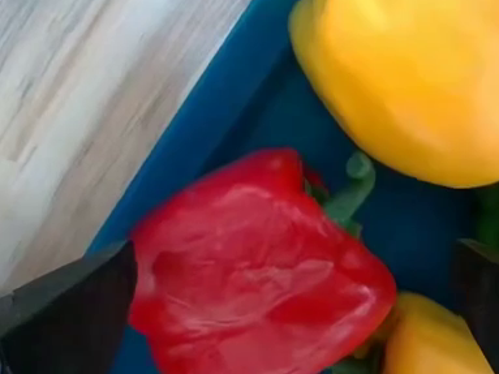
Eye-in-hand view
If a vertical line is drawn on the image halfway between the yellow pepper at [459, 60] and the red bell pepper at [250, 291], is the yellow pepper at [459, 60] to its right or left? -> right
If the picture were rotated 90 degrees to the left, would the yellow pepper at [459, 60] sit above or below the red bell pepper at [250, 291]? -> above
